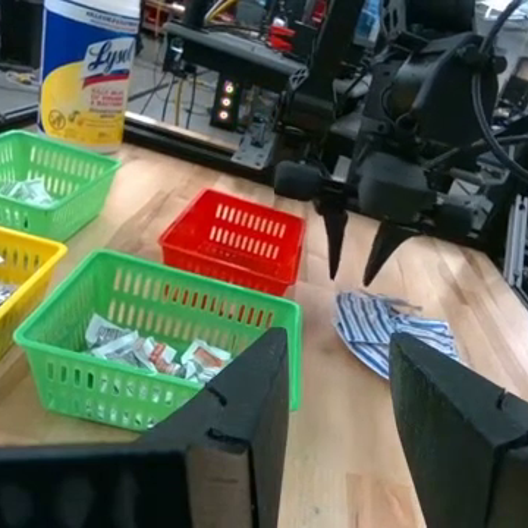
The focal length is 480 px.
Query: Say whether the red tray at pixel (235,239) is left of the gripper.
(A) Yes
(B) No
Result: A
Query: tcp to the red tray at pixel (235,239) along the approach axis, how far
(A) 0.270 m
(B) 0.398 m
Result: B
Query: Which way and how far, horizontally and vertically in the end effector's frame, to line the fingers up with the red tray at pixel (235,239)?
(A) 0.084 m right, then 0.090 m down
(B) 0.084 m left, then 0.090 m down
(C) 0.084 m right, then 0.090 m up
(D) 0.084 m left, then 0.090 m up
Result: B
